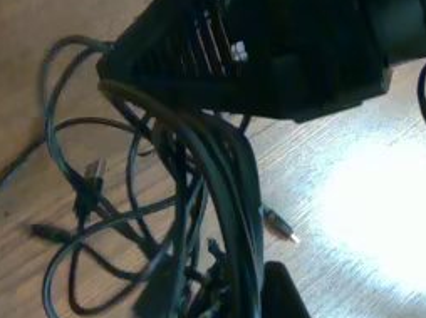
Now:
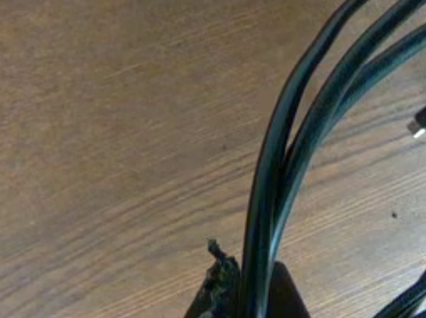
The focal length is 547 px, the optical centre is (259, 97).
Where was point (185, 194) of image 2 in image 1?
out of view
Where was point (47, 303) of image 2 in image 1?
out of view
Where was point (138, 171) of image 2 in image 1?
out of view
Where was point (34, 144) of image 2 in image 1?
out of view
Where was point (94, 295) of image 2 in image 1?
out of view
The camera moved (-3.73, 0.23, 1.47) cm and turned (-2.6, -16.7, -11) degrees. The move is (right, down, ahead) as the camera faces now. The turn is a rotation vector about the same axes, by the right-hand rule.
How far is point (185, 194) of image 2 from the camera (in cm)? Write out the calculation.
Match in image 1: out of view, so can't triangulate
Depth ≈ 30.9 cm
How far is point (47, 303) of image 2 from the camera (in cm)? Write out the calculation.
Match in image 1: out of view, so can't triangulate
Depth ≈ 29.3 cm
